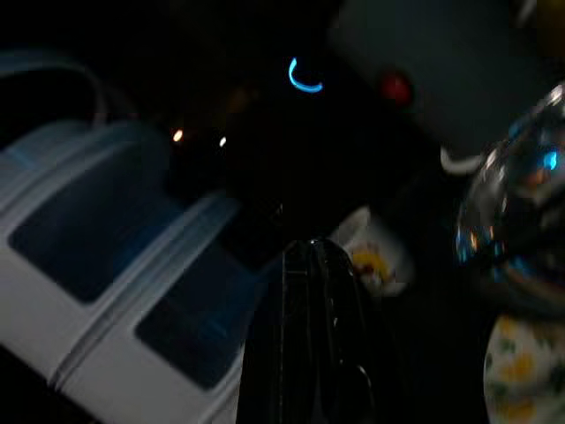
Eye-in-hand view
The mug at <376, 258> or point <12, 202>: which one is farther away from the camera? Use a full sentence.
For the mug at <376, 258> versus point <12, 202>, the deeper object is the mug at <376, 258>.
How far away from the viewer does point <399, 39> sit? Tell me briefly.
The scene depth at point <399, 39> is 0.307m.
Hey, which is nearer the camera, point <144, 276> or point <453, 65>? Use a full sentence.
Between point <453, 65> and point <144, 276>, the nearer to the camera turns out to be point <144, 276>.
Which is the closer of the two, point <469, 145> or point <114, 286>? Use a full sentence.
Measured from the camera, the closer of point <469, 145> and point <114, 286> is point <114, 286>.
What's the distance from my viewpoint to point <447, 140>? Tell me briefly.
The estimated depth of point <447, 140> from the camera is 0.349m.
